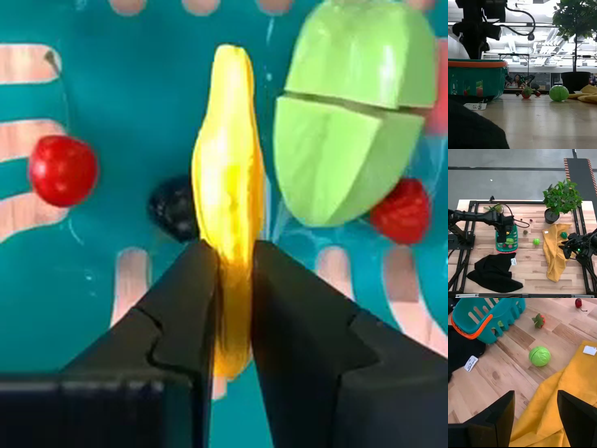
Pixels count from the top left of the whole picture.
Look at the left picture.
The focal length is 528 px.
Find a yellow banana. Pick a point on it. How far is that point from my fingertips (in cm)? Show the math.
Where the fingertips would meet: pixel (240, 268), depth ≈ 11.0 cm
Yellow banana: pixel (231, 172), depth ≈ 11.0 cm
Forward = object depth − fingertip depth = 11.0 − 11.0 = 0.0 cm
Right of the fingertips ≈ -0.2 cm
Down from the fingertips ≈ -2.0 cm
Straight-line distance = √(forward² + right² + down²) = √(0.0² + (-0.2)² + (-2.0)²) = 2.0 cm
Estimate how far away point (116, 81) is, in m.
0.194
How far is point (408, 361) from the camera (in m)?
0.060
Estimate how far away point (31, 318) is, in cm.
17.9
